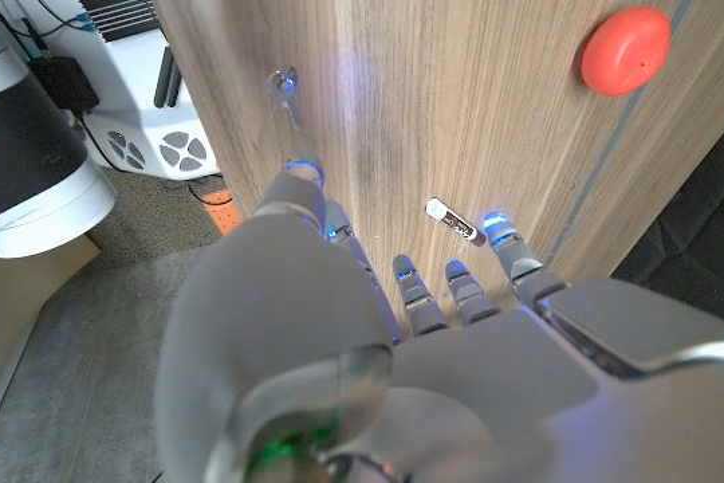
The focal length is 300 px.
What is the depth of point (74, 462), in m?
0.79
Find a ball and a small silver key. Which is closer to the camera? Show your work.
Ball: at (624, 48), depth ≈ 25.6 cm
Small silver key: at (286, 91), depth ≈ 22.2 cm
Comparison: 22.2 < 25.6
Closer: small silver key
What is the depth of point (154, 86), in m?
0.66
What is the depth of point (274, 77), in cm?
21.4
